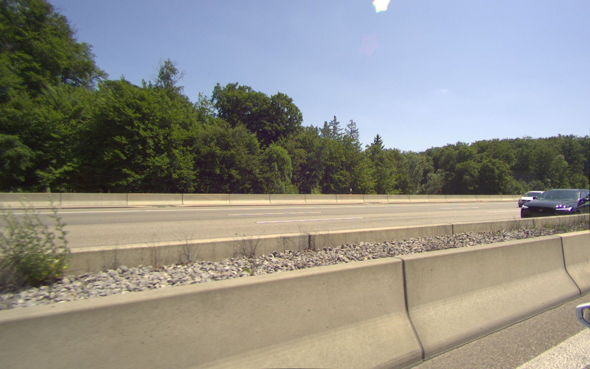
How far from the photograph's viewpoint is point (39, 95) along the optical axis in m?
33.5

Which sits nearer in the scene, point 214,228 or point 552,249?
point 552,249

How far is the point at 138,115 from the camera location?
115ft

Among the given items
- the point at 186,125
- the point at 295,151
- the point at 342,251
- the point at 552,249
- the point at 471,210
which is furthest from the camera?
the point at 295,151

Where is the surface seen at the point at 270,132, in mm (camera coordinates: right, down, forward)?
(-6527, -12777, 74013)

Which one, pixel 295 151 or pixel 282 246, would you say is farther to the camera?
pixel 295 151

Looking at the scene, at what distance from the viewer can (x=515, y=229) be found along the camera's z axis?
6962mm

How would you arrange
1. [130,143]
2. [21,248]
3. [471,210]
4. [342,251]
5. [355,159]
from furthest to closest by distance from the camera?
[355,159] > [130,143] > [471,210] > [21,248] > [342,251]

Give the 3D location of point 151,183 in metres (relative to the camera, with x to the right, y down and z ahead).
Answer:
(-16.44, -0.39, 34.20)

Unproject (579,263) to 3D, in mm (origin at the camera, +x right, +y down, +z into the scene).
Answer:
(4560, 1200, 4895)

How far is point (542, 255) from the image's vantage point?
4318 millimetres

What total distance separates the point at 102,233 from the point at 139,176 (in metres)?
27.8

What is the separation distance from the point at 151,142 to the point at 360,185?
1783 inches

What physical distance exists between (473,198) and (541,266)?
136 feet

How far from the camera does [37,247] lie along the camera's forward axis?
6623 mm

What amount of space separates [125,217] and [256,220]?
565cm

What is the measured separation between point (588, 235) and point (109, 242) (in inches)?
393

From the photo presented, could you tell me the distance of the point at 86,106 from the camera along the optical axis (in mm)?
33884

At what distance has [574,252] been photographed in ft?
16.2

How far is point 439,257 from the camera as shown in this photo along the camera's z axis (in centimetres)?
315

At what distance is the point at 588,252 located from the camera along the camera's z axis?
5.24 metres

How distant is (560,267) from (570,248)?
508mm

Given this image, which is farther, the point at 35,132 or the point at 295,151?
the point at 295,151
